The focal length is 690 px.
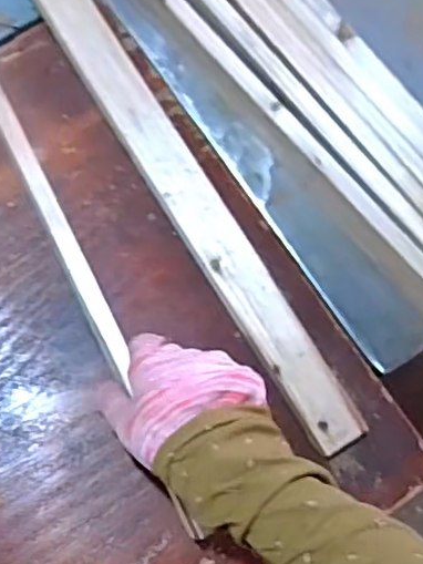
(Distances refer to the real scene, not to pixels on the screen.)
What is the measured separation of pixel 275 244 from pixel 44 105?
0.736 ft

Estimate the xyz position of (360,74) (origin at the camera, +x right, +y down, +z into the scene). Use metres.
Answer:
(0.112, -0.158, 0.611)

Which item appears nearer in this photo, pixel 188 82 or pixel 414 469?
pixel 414 469

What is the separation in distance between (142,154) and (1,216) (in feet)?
0.414

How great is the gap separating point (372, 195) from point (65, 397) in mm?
285

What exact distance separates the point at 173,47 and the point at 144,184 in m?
0.129

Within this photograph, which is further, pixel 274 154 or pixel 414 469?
pixel 274 154

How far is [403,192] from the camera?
0.584 m

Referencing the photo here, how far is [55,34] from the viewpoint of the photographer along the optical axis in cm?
61.4

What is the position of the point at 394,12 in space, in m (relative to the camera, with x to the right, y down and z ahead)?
(0.154, -0.229, 0.693)

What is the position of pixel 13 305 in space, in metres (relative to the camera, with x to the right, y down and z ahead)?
(-0.161, 0.018, 0.549)

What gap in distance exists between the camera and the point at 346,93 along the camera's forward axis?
60.5cm

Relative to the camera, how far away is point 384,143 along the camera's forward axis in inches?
23.51

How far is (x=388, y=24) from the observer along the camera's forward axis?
0.691 meters

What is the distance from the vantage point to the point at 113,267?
572 millimetres

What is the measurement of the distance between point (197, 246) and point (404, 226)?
15.7 centimetres

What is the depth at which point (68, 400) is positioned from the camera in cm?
52.8

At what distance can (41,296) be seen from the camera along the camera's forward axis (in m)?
0.557

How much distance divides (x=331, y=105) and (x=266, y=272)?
142 millimetres

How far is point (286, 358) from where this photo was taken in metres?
0.547
